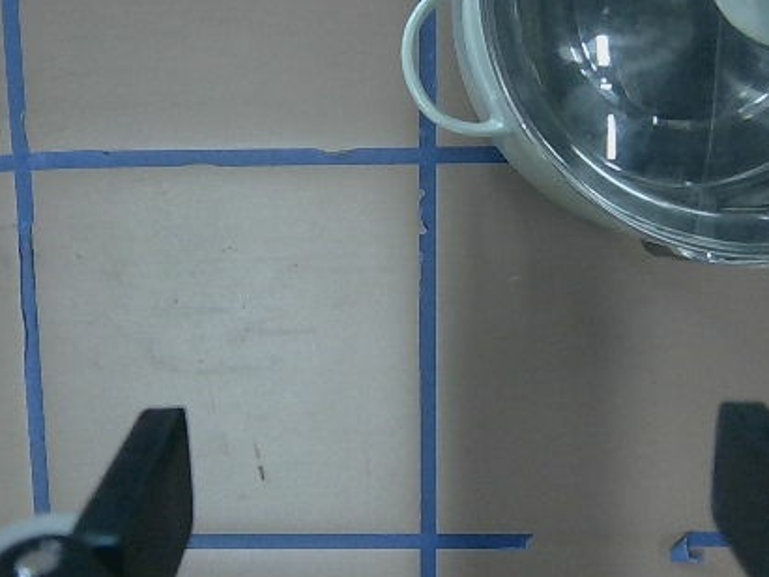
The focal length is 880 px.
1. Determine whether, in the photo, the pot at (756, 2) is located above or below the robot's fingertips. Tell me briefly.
The pot at (756, 2) appears above the robot's fingertips in the photo.
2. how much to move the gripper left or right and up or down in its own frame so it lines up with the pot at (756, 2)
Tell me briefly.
Move 12 centimetres to the right and 8 centimetres up.
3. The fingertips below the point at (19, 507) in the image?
No.
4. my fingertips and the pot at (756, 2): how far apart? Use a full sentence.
Measured from the fingertips, the pot at (756, 2) is 23 centimetres away.
